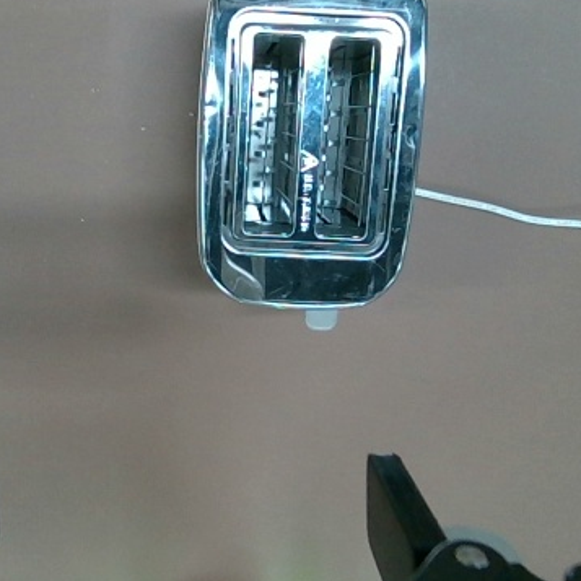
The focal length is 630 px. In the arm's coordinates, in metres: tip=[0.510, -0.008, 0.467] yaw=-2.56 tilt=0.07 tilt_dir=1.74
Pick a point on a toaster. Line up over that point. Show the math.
Toaster: at (313, 171)
Spot straight below the gripper: (215, 249)
Offset right in the picture ≈ 0.071 m
Offset up in the picture ≈ 0.055 m
Picture right, in the arm's axes = (cos(yaw), sin(yaw)) = (cos(-2.56), sin(-2.56)) = (-0.836, -0.549)
Picture up, in the arm's axes = (-sin(yaw), cos(yaw)) = (0.549, -0.836)
Move = offset right × picture right + offset up × picture up = 0.071 × (-0.836, -0.549) + 0.055 × (0.549, -0.836) = (-0.029, -0.085) m
Target = tip + move = (0.510, -0.008) + (-0.029, -0.085) = (0.481, -0.093) m
Length of the move = √((-0.029)² + (-0.085)²) = 0.090 m
Already lined up (within 0.02 m)? 0.090 ≥ 0.02, so no
